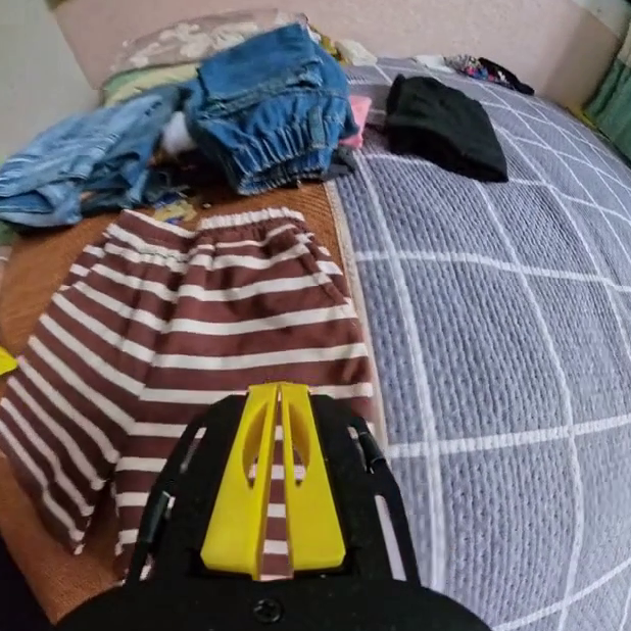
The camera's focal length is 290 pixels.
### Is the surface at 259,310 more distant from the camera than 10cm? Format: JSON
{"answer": true}

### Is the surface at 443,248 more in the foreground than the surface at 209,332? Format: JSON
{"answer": false}

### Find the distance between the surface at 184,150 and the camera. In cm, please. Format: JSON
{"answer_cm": 37}

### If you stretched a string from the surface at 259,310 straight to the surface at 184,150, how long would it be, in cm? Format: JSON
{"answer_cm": 29}

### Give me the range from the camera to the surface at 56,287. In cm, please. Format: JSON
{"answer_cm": 34}

